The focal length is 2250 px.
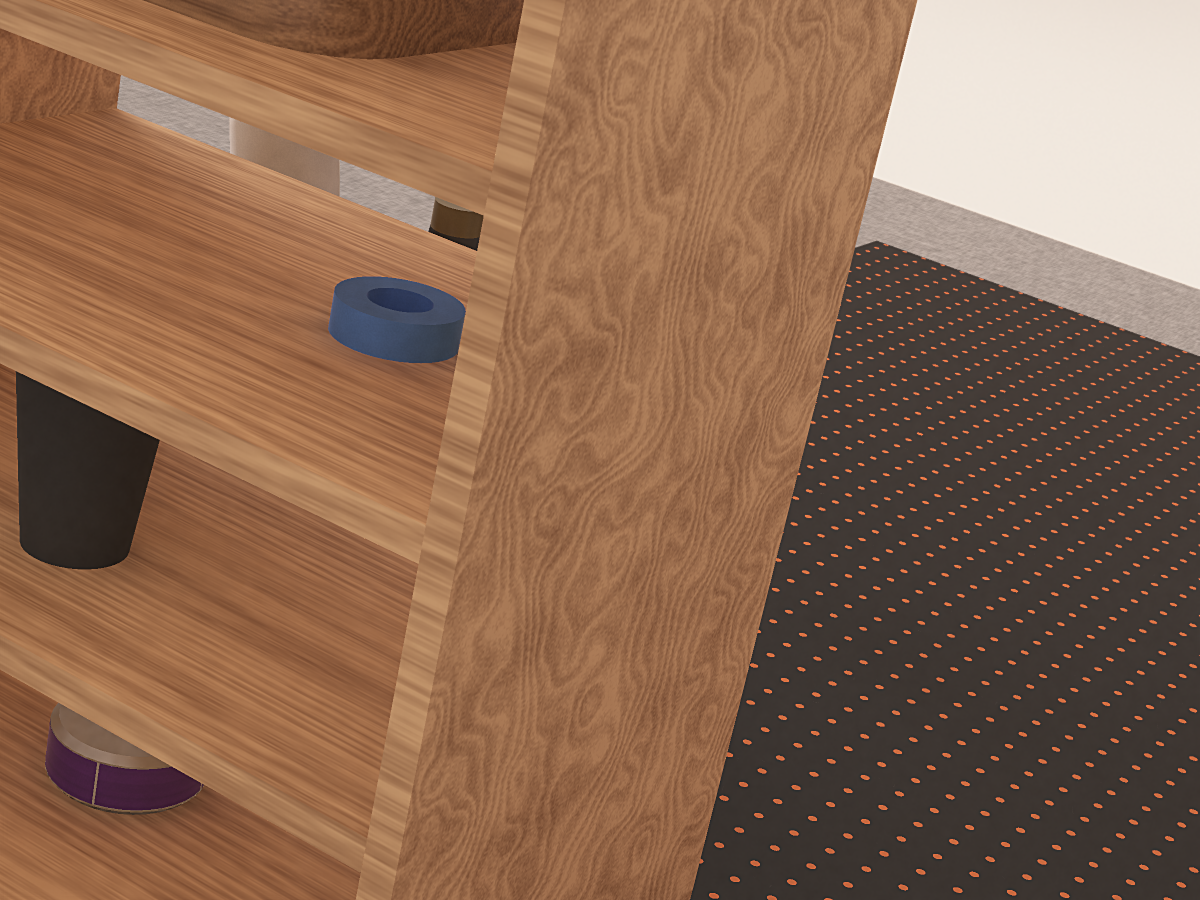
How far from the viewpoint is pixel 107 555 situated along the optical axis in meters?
1.101

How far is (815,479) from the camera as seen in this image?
1847 mm

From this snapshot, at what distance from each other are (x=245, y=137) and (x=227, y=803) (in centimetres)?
43.5

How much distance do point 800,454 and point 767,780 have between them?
311 mm

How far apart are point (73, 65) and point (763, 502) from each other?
48.6cm

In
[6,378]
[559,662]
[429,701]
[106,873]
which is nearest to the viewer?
[429,701]

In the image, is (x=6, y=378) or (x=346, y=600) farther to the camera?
(x=6, y=378)

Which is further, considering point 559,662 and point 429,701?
point 559,662

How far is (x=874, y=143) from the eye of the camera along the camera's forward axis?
106.6 cm

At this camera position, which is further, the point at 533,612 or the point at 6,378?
the point at 6,378

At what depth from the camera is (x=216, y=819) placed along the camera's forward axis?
1181mm

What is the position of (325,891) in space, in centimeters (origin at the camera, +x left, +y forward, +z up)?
(13.9, 114.1, -22.4)

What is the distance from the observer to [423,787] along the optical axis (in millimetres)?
917

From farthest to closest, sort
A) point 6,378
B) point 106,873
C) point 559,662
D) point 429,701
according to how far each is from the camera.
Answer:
point 6,378, point 106,873, point 559,662, point 429,701

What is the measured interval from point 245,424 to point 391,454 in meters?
0.062

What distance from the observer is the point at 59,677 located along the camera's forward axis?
3.306 ft

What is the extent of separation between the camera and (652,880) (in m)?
1.174

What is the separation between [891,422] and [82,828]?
103.2 centimetres

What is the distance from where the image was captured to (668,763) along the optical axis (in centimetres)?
113.3

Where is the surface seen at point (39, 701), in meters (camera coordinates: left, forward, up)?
(0.312, 1.255, -0.140)

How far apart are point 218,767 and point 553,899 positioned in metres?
0.193

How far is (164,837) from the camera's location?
1157 mm

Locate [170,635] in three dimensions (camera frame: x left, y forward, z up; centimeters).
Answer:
(20.1, 105.4, -8.7)
